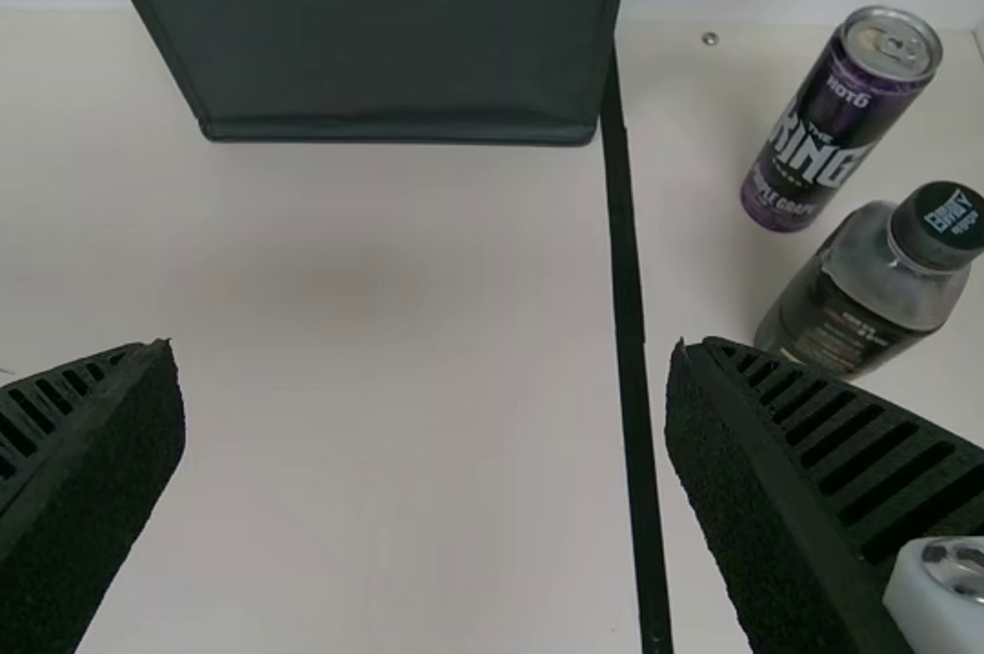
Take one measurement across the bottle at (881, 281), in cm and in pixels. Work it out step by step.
Physical span ~ 6.7 cm
Endpoints: (830, 238), (937, 329)
Apparent span = sqrt((937 - 830)**2 + (329 - 238)**2) = 140 px
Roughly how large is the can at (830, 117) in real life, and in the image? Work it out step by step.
Physical span ~ 15.7 cm
Endpoints: (749, 215), (916, 16)
Apparent span = sqrt((916 - 749)**2 + (215 - 16)**2) = 260 px
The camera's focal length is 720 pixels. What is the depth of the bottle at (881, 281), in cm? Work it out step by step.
Depth = focal length * physical span / apparent span = 720 * 6.7 / 140 = 34.5 cm
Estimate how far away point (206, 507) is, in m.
0.419
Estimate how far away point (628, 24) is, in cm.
58.9
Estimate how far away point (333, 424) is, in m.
0.442
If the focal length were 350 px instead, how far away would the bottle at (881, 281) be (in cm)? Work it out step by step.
Depth = focal length * physical span / apparent span = 350 * 6.7 / 140 = 16.8 cm
